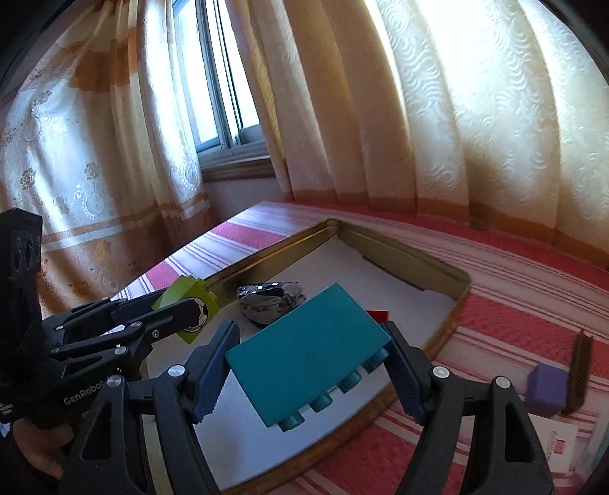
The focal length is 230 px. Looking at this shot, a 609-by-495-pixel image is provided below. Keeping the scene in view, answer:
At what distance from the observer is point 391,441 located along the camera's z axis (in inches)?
4.67

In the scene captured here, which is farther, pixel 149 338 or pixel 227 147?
pixel 227 147

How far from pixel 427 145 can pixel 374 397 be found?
0.33 meters

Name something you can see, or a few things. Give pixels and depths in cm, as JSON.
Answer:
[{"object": "teal brick", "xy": [306, 347], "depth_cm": 9.3}]

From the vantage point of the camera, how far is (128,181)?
776mm

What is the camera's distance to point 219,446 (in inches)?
4.92

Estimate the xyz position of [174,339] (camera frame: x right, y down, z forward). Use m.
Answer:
(-0.148, 0.086, 0.221)

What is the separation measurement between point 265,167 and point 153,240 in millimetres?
714

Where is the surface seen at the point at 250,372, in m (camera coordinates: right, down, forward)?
(-0.023, 0.045, 0.087)

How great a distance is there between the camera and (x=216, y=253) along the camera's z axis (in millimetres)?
397

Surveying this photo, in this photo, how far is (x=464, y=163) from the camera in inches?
10.40

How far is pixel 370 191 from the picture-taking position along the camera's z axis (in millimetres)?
399

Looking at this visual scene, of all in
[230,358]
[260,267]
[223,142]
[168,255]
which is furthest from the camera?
[168,255]

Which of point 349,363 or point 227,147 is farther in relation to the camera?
point 227,147

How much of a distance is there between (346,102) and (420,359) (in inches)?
15.23

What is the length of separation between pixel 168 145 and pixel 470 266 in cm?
89.5

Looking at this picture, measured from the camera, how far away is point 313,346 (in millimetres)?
93

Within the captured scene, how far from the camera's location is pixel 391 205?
15.39 inches
